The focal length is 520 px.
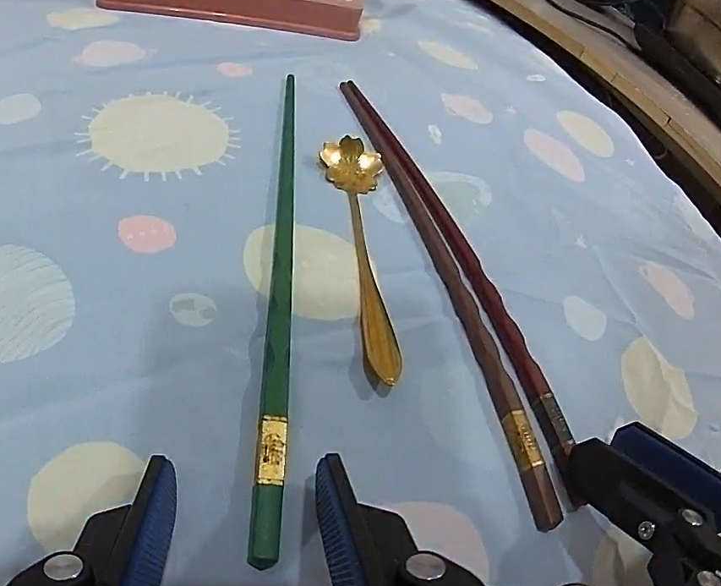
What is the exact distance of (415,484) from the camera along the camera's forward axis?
142 millimetres

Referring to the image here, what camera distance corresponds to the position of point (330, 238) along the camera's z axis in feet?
0.639

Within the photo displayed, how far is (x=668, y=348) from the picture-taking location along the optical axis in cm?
23.3

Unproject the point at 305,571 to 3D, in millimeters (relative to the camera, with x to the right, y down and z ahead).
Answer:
(-11, 69, 116)

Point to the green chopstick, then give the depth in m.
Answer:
(279, 292), 0.168 m

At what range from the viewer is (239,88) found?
0.249 m

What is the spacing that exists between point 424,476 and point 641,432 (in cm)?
8.4

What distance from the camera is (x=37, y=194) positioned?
162mm

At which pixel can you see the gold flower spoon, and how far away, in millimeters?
(366, 257), 194 millimeters

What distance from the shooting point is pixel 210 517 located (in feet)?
0.381

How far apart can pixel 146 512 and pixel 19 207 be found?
129mm

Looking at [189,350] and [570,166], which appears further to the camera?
[570,166]

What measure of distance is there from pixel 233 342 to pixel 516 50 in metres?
0.443

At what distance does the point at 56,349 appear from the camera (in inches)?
5.06

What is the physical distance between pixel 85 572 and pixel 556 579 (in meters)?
0.135

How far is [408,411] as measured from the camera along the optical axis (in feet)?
0.516

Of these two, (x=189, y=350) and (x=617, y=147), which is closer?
(x=189, y=350)

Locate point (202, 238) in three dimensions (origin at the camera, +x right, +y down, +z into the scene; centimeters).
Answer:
(-5.4, -1.9, 17.3)
